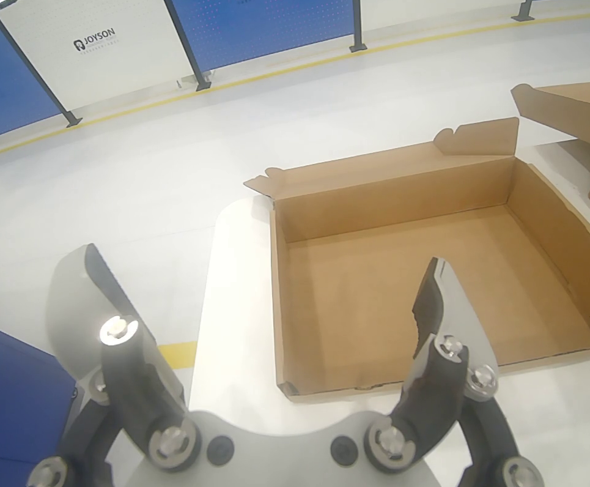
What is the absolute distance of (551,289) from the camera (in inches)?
12.07

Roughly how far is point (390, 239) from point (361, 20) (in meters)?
2.86

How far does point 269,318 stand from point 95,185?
2.25m

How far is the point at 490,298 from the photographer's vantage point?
12.39 inches

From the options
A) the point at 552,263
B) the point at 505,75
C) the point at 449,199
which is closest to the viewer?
the point at 552,263

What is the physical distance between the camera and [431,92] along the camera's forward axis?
1.97 meters

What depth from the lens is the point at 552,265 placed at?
32.2cm

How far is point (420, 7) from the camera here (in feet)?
7.93

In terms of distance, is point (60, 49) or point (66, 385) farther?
point (60, 49)

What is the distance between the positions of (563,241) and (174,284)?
136.1cm

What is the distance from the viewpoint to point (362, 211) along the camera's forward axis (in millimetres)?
394

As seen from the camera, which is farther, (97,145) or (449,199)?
(97,145)

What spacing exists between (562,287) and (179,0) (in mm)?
3070

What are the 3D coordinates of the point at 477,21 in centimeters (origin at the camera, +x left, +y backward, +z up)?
(-162.6, -251.9, 197.3)

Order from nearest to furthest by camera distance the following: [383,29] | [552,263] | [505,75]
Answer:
[552,263] → [505,75] → [383,29]

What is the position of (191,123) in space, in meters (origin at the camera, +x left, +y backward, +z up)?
(0.849, -2.373, 0.988)

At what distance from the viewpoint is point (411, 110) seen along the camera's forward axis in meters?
1.87

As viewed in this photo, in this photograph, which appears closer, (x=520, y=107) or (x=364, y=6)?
(x=520, y=107)

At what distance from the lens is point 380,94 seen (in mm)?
2081

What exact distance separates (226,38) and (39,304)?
2513 millimetres

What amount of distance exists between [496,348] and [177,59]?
325.3cm

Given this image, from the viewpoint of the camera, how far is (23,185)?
2.27m

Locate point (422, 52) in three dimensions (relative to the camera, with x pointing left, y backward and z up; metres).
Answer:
(-1.051, -2.384, 1.565)
